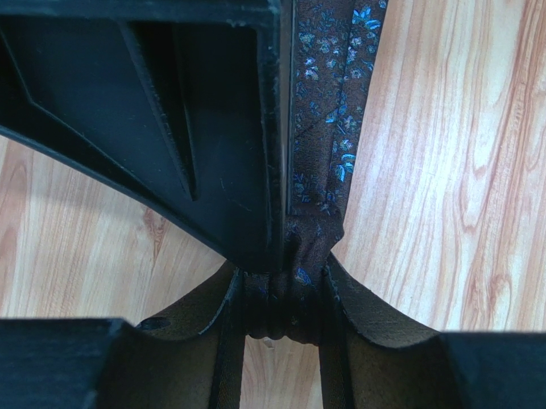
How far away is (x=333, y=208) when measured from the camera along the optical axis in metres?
0.15

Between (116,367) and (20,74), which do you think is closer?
(116,367)

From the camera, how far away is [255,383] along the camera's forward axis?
5.98 inches

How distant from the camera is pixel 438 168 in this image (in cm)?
15.2

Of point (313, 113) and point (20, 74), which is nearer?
point (20, 74)

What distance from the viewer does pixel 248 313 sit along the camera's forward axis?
127 millimetres

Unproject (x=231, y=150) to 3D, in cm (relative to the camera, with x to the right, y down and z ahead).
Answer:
(-0.9, -1.2, 8.3)

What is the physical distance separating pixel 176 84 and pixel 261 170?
26 millimetres

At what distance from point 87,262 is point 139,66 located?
0.386 ft

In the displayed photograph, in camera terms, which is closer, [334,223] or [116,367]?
[116,367]

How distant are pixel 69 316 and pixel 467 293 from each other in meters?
0.17

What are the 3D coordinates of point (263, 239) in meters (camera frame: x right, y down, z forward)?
(-0.003, 0.010, 0.103)

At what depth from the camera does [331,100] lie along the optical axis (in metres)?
0.15

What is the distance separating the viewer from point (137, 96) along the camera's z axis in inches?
3.06

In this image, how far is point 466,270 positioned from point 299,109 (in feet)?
0.32

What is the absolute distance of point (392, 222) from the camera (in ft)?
0.50

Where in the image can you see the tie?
(330, 111)

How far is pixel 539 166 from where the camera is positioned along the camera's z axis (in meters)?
0.15
